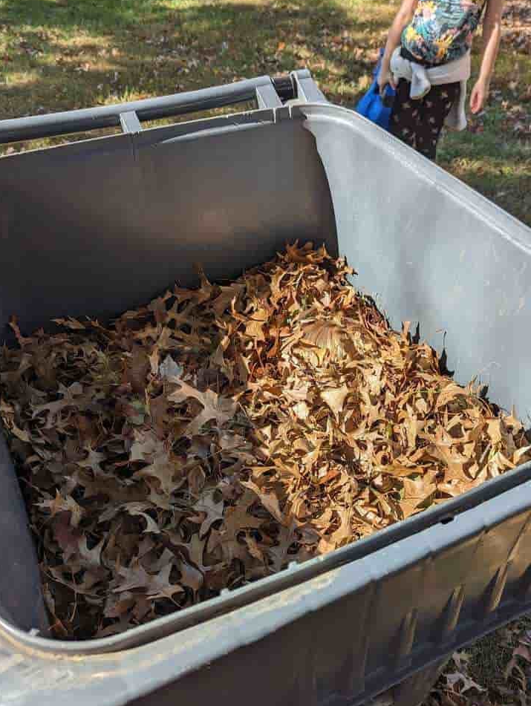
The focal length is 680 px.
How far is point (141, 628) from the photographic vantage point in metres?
0.96

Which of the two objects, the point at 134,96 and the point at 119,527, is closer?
the point at 119,527

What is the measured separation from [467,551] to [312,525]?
987 mm

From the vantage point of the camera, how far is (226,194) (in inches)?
107

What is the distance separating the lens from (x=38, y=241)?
2.46 meters

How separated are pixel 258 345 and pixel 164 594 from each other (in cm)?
120

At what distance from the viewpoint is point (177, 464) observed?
2.32m

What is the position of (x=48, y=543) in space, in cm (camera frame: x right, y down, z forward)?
(-66, 58, 205)

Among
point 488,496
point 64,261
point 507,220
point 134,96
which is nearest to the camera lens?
point 488,496

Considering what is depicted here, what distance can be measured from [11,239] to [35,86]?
432 centimetres

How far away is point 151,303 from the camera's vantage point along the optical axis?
281cm

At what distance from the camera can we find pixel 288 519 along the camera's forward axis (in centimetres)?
214

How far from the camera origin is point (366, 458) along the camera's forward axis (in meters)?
2.32

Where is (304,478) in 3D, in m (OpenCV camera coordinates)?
(0.13, 0.42, 2.28)

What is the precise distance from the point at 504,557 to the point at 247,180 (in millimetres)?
1859

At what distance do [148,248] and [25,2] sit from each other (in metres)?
6.86

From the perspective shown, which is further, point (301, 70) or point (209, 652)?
point (301, 70)

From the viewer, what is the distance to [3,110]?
566 centimetres

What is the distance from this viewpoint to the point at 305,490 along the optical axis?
7.35ft

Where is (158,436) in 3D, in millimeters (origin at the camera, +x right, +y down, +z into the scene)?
(-379, 296, 2416)

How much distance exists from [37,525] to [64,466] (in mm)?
239

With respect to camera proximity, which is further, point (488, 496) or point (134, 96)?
point (134, 96)

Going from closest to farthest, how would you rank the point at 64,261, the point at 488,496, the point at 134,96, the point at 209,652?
the point at 209,652 < the point at 488,496 < the point at 64,261 < the point at 134,96
